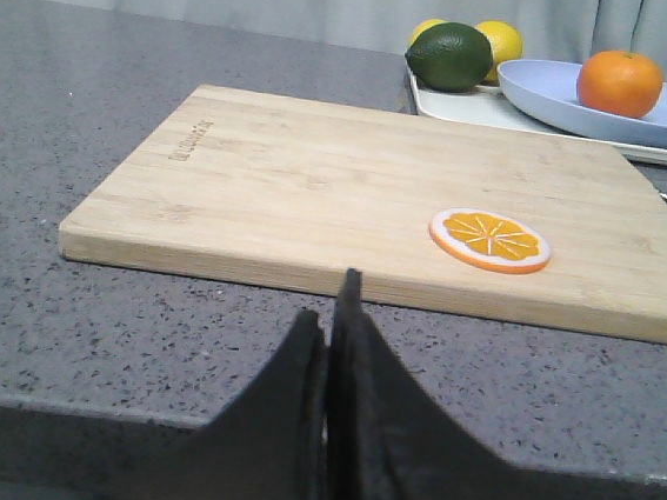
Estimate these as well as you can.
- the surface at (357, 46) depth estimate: 0.750 meters.
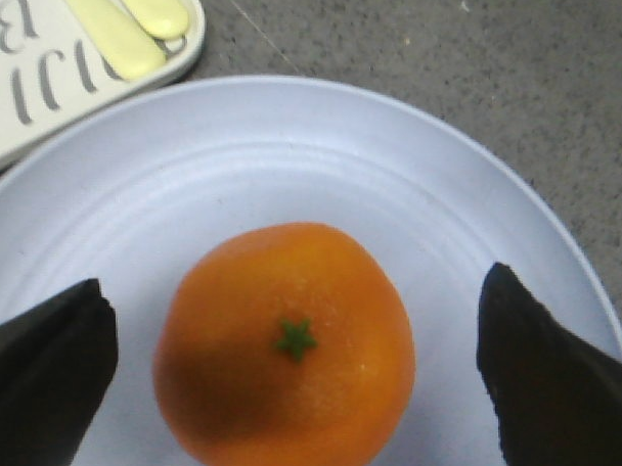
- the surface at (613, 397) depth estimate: 0.066 meters.
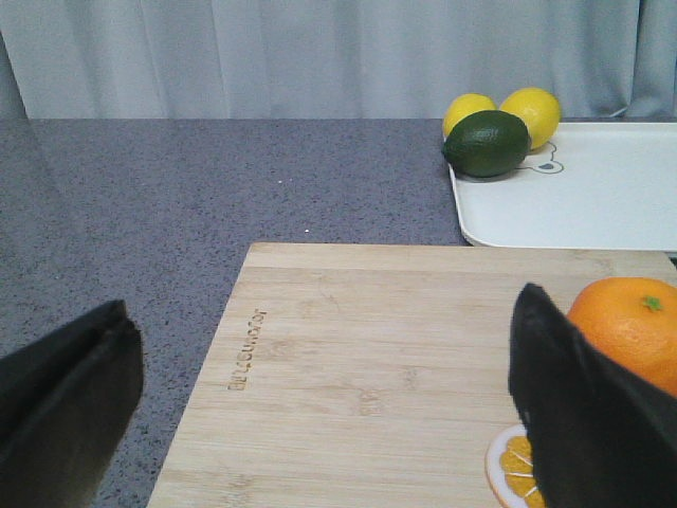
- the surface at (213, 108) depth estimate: 0.724 meters.
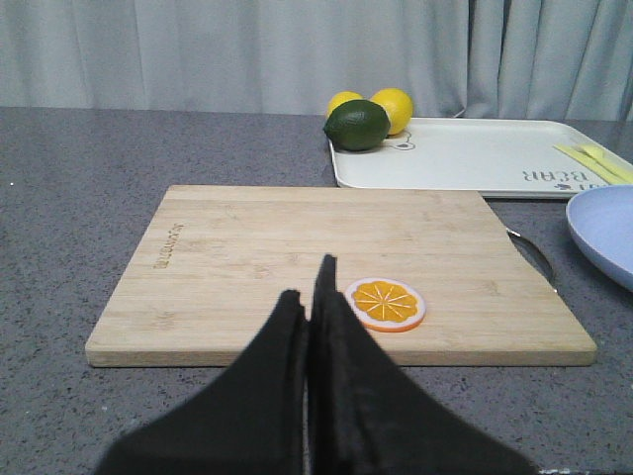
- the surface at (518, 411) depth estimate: 0.292 meters.
